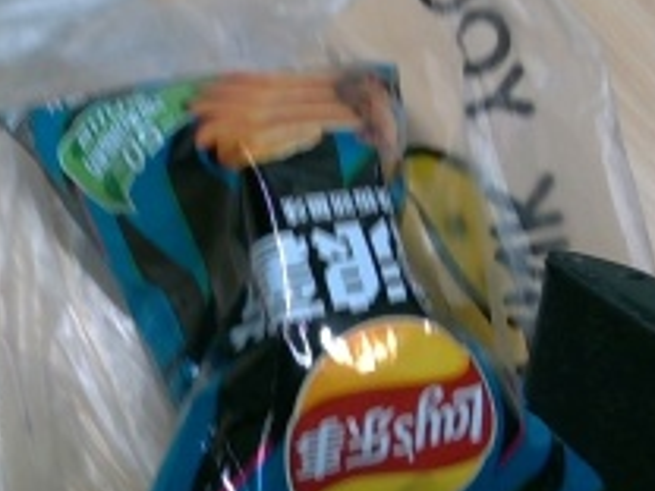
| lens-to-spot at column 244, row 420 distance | 173 mm |
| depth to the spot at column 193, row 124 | 203 mm |
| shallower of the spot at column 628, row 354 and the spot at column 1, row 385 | the spot at column 628, row 354 |
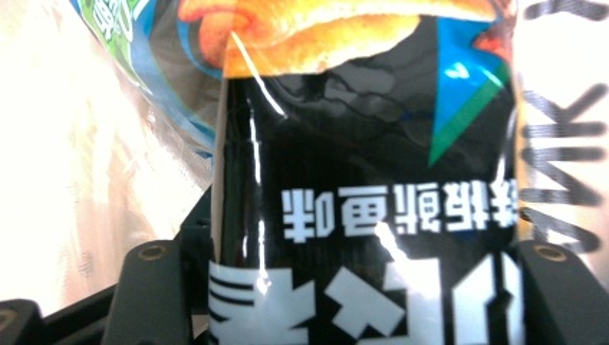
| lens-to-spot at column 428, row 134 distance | 59 mm |
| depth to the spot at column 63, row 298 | 129 mm |
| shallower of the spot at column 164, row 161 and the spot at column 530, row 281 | the spot at column 530, row 281 |
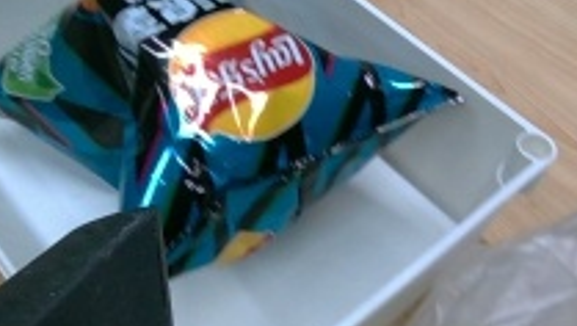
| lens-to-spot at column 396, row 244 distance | 315 mm |
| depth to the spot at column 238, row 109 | 238 mm |
